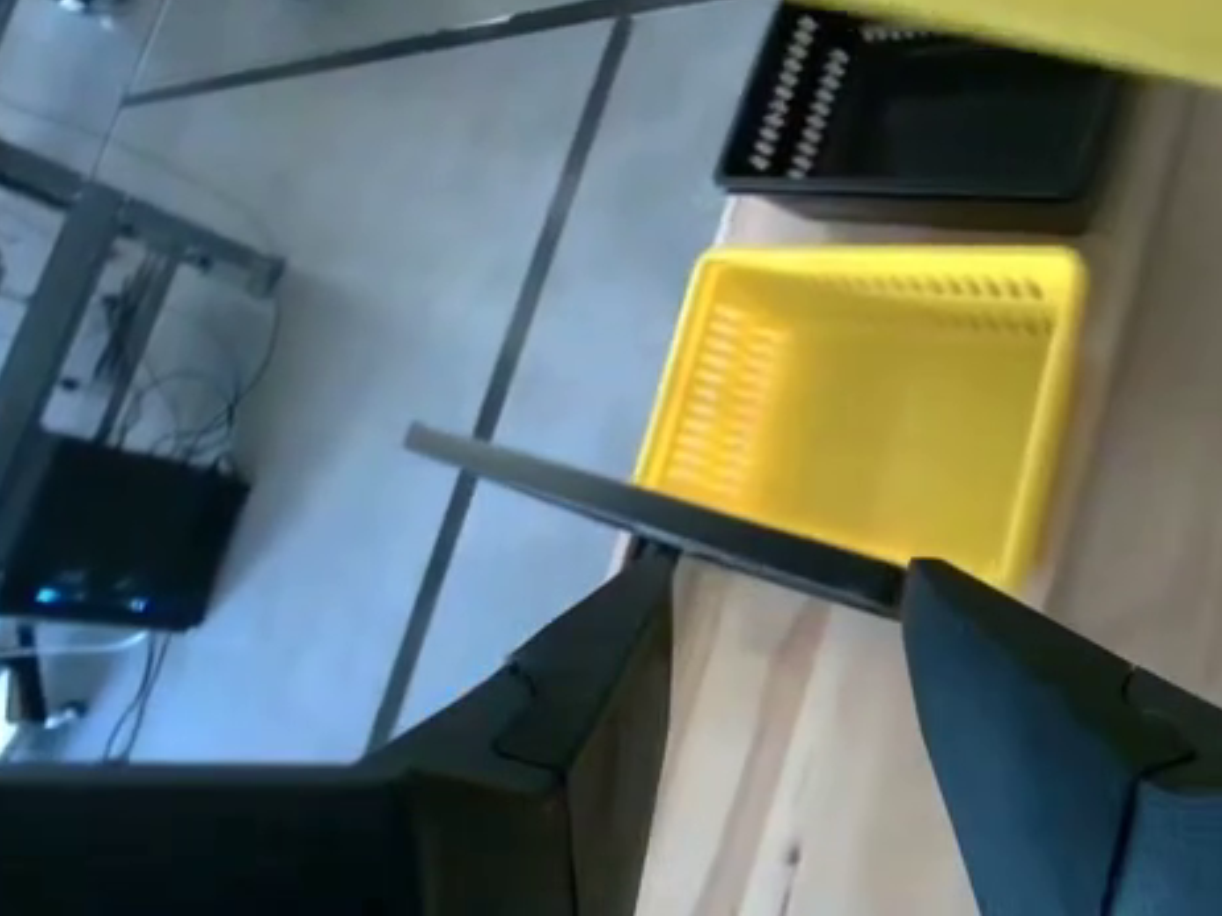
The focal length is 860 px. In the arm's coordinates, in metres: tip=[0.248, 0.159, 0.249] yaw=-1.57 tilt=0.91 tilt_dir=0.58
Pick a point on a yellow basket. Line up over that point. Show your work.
Yellow basket: at (859, 418)
Where the gripper would land: (1173, 715)
Gap right in the image ≈ -0.102 m
Gap up in the image ≈ 0.131 m
Image right, in the arm's axes = (cos(yaw), sin(yaw)) = (cos(-1.57), sin(-1.57)) = (0.001, -1.000)
Image up, in the arm's axes = (-sin(yaw), cos(yaw)) = (1.000, 0.001)
Move = gap right × image right + gap up × image up = -0.102 × (0.001, -1.000) + 0.131 × (1.000, 0.001) = (0.131, 0.102) m
Target = tip + move = (0.248, 0.159) + (0.131, 0.102) = (0.379, 0.261) m
Distance to move = √(0.131² + 0.102²) = 0.166 m
Already lined up (within 0.02 m)? 0.166 ≥ 0.02, so no
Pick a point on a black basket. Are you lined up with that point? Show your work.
Black basket: at (906, 125)
Where the gripper would land: (1173, 715)
Gap right in the image ≈ -0.070 m
Gap up in the image ≈ 0.288 m
Image right, in the arm's axes = (cos(yaw), sin(yaw)) = (cos(-1.57), sin(-1.57)) = (0.001, -1.000)
Image up, in the arm's axes = (-sin(yaw), cos(yaw)) = (1.000, 0.001)
Move = gap right × image right + gap up × image up = -0.070 × (0.001, -1.000) + 0.288 × (1.000, 0.001) = (0.288, 0.070) m
Target = tip + move = (0.248, 0.159) + (0.288, 0.070) = (0.536, 0.229) m
Distance to move = √(0.288² + 0.070²) = 0.296 m
Lined up (within 0.02 m)? 0.296 ≥ 0.02, so no
